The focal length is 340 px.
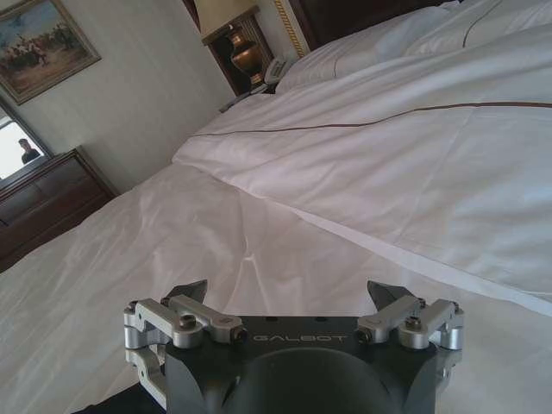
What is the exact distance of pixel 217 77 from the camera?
3.421 metres

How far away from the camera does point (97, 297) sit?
2.270 feet

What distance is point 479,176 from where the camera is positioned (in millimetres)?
316

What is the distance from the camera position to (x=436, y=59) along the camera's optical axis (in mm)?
551

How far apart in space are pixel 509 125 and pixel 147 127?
334.3cm

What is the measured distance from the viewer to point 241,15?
2077mm

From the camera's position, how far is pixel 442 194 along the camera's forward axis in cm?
33.6

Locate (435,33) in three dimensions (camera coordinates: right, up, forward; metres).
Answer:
(0.423, 0.458, 0.866)

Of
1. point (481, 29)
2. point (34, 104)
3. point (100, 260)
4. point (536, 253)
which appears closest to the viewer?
point (536, 253)

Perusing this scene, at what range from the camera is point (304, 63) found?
5.111 feet

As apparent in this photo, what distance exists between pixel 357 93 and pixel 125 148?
9.997 feet

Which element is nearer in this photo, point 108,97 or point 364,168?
point 364,168

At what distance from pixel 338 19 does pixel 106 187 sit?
220.9 cm

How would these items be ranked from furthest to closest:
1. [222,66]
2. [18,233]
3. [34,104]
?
[222,66] > [34,104] > [18,233]

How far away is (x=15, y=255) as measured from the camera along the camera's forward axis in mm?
2630

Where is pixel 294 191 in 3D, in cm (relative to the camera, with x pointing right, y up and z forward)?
(3.8, 3.3, 58.3)

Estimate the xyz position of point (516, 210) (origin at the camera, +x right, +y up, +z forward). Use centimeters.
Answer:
(19.9, -0.1, 27.4)

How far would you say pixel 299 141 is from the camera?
638 millimetres

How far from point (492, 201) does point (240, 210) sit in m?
0.522

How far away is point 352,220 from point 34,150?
3329 millimetres

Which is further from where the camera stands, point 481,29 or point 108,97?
point 108,97

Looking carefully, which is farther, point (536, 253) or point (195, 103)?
point (195, 103)

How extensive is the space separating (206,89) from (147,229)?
2847 millimetres
